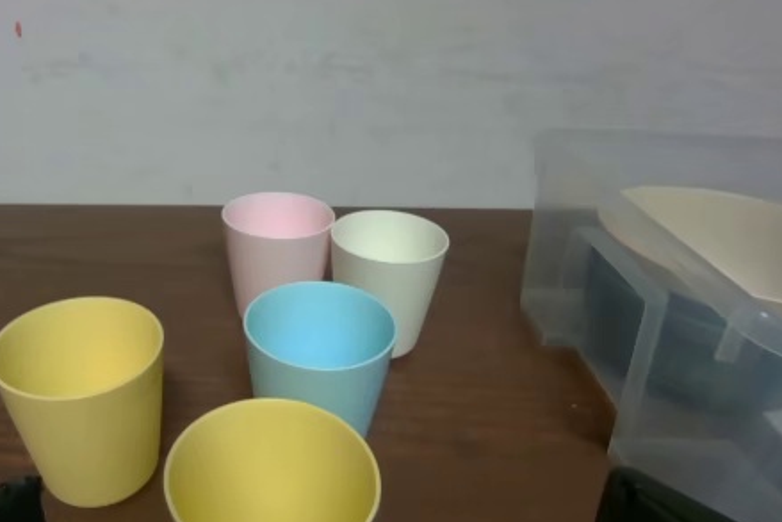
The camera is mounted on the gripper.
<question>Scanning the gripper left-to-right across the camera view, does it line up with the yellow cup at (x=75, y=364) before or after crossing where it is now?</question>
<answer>before</answer>
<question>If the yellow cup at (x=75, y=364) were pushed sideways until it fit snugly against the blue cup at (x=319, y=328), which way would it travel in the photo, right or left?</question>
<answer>right</answer>
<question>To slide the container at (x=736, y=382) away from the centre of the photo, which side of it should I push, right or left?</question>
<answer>left</answer>
